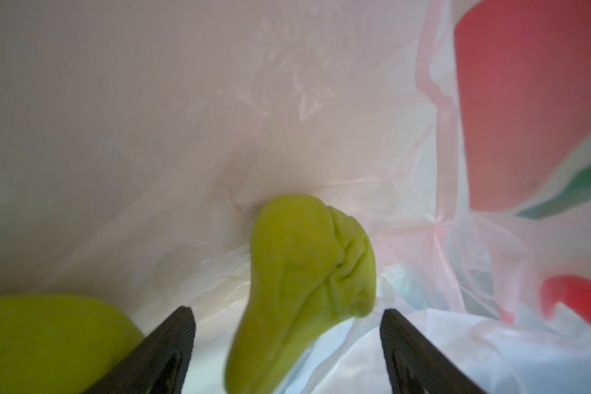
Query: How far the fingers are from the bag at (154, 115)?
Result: 9.5cm
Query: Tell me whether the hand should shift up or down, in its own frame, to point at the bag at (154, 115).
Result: up
